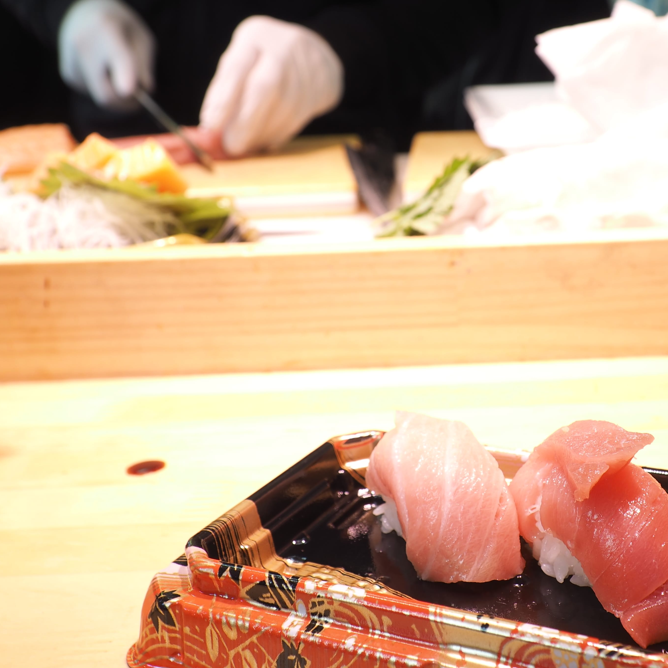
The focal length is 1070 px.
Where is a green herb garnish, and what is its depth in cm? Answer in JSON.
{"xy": [178, 205], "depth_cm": 60.2}
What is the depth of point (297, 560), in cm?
34.5
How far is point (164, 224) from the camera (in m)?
0.60
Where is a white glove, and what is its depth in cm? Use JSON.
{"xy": [270, 85], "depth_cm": 75.1}
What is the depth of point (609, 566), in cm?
31.6
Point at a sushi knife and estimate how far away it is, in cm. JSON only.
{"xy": [171, 126], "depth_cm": 75.6}
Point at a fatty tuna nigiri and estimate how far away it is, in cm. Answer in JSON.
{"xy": [610, 528], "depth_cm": 32.0}
